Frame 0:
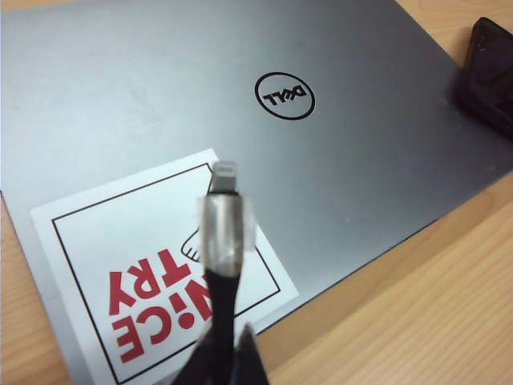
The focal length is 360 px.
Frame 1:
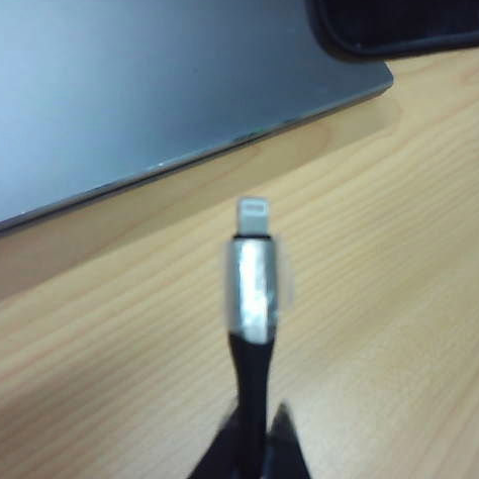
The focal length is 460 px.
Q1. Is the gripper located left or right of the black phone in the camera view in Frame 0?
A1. left

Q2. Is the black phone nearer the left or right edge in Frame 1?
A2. right

